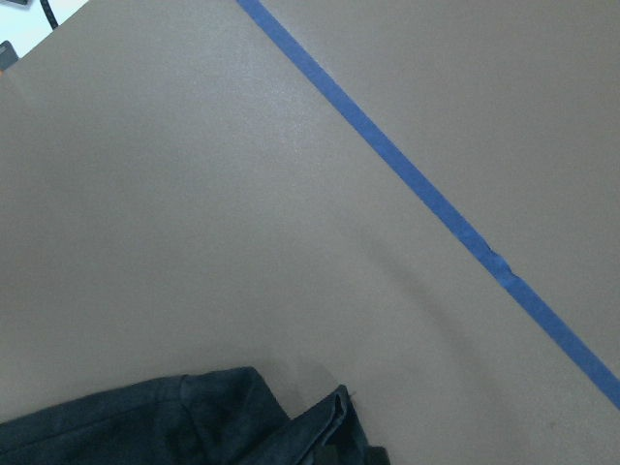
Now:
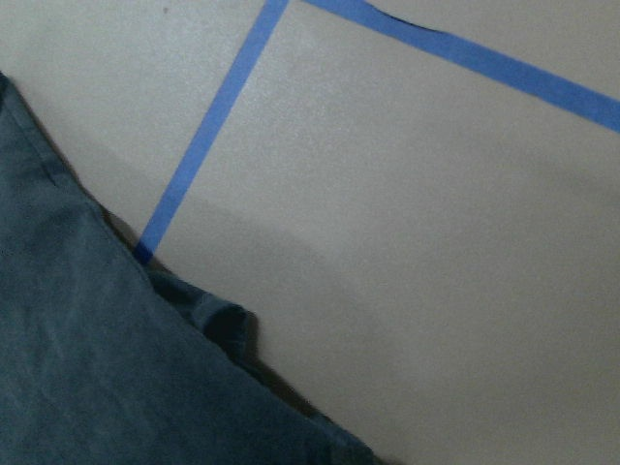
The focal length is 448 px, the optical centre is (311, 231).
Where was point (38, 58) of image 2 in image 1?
[379, 387]
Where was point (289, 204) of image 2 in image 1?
out of view
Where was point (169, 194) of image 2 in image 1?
out of view
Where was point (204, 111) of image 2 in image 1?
out of view
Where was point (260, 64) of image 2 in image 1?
out of view
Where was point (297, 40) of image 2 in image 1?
out of view
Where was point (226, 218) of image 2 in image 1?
out of view
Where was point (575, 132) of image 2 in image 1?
out of view
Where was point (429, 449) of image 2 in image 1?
out of view
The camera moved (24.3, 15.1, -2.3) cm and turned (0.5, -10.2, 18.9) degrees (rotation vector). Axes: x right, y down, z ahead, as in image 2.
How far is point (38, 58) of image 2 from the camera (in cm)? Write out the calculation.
Match in image 1: (379, 387)
Lens distortion: small
Corrected for the turn = (379, 387) rotated by (-0.5, 10.2, -18.9) degrees = (514, 354)
Disparity in x = 514 - 38 = 476 px
Pixels from centre = 514 - 311 = 203 px
Depth = (focal length * move right - pixels from centre * move ahead) / disparity = (448 * 24.3 - 203 * (-2.3)) / 476 = (10886.4 - (-466.9)) / 476 = 11353.3 / 476 = 23.9 cm
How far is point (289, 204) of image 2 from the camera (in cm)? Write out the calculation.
Match in image 1: out of view, so can't triangulate
Depth by eye: about 18.6 cm
